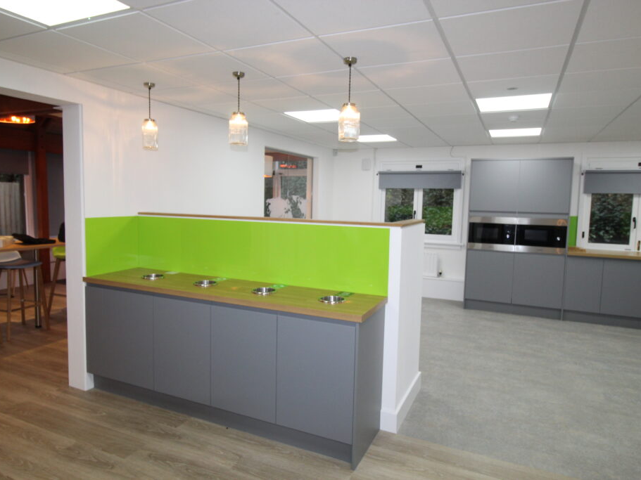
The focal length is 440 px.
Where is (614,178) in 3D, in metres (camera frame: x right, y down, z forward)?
(4.11, -0.87, 6.27)

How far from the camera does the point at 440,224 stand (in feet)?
24.7

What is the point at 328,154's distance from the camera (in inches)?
305

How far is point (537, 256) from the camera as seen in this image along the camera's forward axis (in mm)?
6198

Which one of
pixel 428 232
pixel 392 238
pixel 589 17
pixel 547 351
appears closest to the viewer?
pixel 589 17

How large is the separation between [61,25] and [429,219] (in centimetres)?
629

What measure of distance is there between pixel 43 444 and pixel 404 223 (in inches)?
106

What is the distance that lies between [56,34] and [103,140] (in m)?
1.13

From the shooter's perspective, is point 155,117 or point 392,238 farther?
point 155,117

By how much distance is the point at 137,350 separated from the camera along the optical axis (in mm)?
3208

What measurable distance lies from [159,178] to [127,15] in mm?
2067

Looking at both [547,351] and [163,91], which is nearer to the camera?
[163,91]

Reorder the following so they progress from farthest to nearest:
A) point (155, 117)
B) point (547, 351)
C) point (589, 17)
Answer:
point (547, 351) > point (155, 117) > point (589, 17)

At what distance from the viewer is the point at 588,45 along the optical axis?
253 cm

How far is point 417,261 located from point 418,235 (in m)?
0.20

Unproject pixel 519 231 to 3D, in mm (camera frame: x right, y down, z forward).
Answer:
(2832, -121, 6328)

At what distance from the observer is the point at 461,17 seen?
7.12 feet

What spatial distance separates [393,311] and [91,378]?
2.50m

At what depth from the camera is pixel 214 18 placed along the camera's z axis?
7.22 ft

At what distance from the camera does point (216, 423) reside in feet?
9.85

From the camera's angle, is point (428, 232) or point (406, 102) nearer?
point (406, 102)

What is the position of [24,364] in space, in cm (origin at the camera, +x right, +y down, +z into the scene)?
(-269, 113, 387)

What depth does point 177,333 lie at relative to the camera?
3.04m
